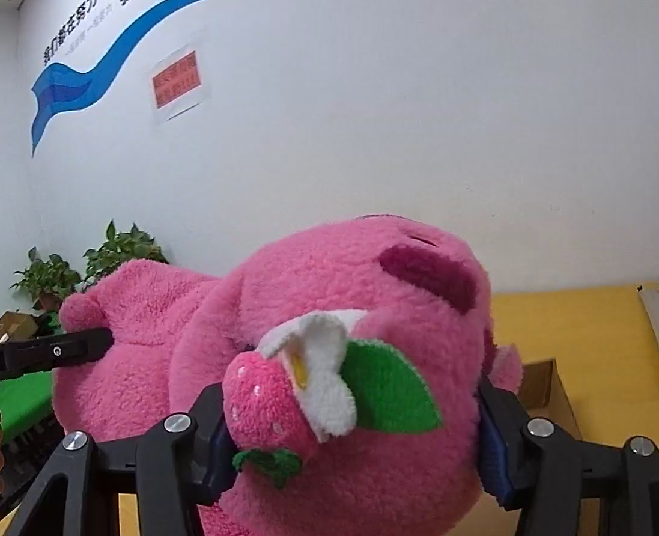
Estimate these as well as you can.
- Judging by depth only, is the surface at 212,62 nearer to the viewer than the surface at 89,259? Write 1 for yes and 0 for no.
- 1
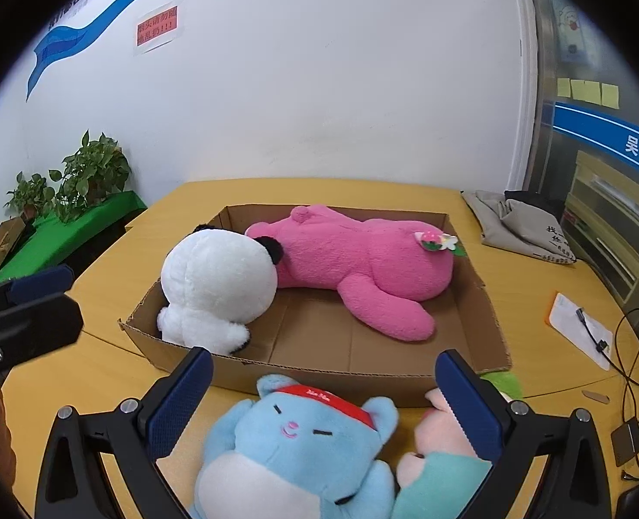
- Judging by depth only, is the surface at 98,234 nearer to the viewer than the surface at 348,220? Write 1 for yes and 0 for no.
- 0
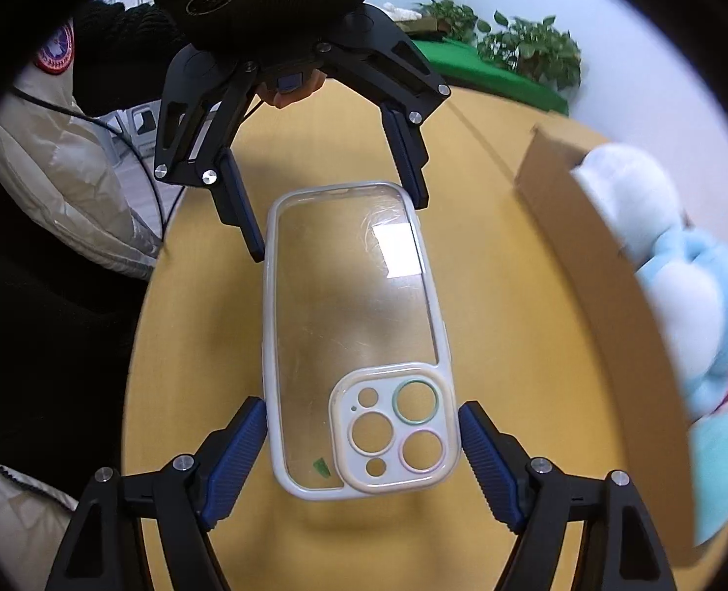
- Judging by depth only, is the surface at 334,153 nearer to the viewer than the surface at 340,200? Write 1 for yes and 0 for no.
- 0
